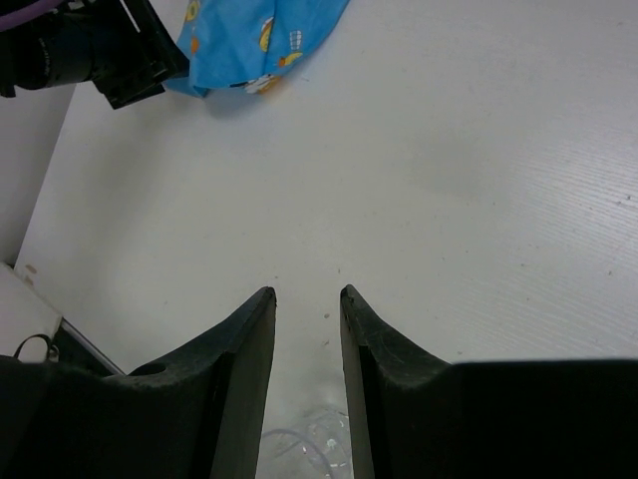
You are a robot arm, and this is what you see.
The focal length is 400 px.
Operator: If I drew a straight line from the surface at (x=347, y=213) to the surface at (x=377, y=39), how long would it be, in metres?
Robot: Around 0.176 m
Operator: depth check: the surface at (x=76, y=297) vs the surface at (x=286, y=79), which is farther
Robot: The surface at (x=76, y=297)
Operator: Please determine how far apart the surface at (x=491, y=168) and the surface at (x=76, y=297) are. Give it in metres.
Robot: Around 0.567 m
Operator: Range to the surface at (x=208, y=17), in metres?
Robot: Around 0.421 m
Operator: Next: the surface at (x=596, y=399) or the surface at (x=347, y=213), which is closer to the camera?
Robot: The surface at (x=596, y=399)
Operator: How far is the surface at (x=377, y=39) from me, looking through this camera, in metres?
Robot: Around 0.391 m
